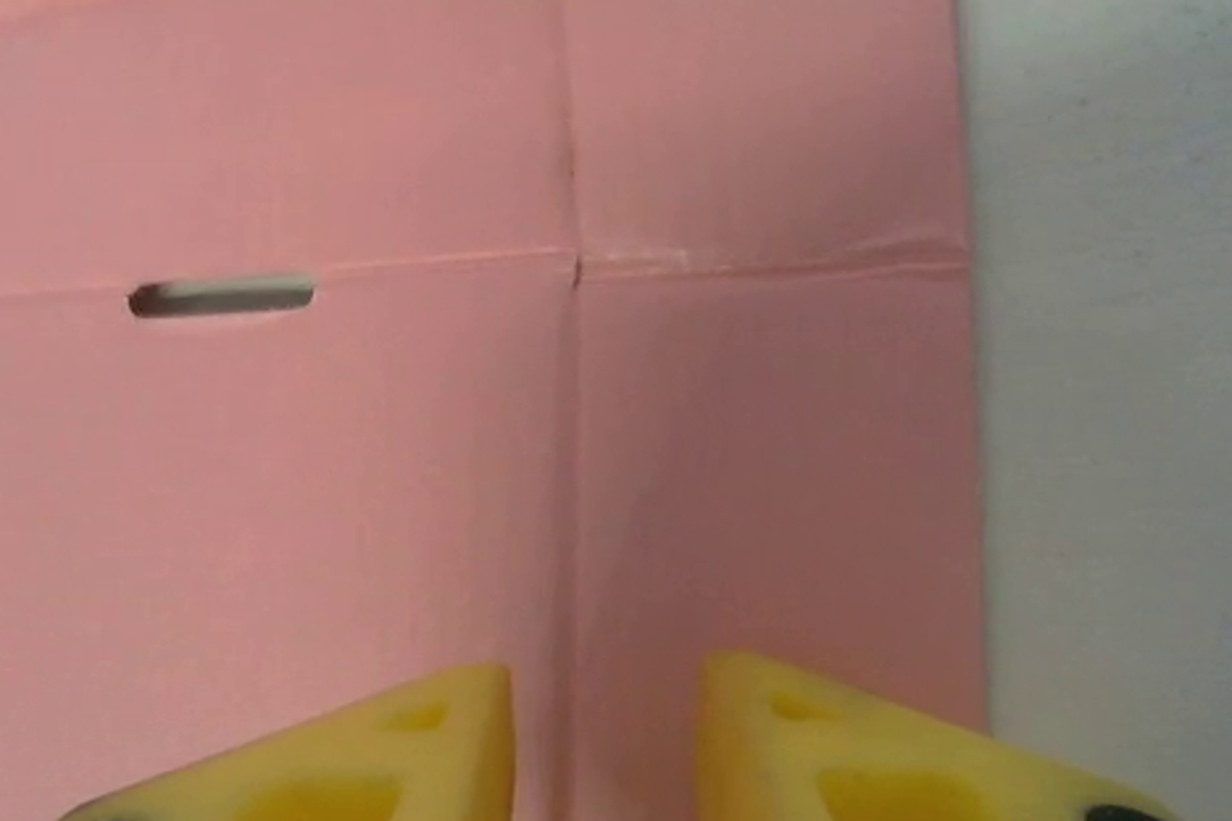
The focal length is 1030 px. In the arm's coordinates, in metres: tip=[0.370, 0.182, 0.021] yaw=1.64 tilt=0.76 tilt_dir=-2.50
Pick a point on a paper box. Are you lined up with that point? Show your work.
Paper box: pixel (593, 122)
Spot straight below the gripper: (633, 683)
Offset right in the picture ≈ -0.005 m
Offset up in the picture ≈ 0.058 m
Picture right, in the arm's axes = (cos(yaw), sin(yaw)) = (cos(1.64), sin(1.64)) = (-0.069, 0.998)
Picture up, in the arm's axes = (-sin(yaw), cos(yaw)) = (-0.998, -0.069)
Move = offset right · picture right + offset up · picture up = -0.005 · (-0.069, 0.998) + 0.058 · (-0.998, -0.069) = (-0.058, -0.009) m
New position = tip + move = (0.370, 0.182) + (-0.058, -0.009) = (0.312, 0.173) m
Length of the move = √((-0.058)² + (-0.009)²) = 0.059 m
Lined up (within 0.02 m)? 0.059 ≥ 0.02, so no
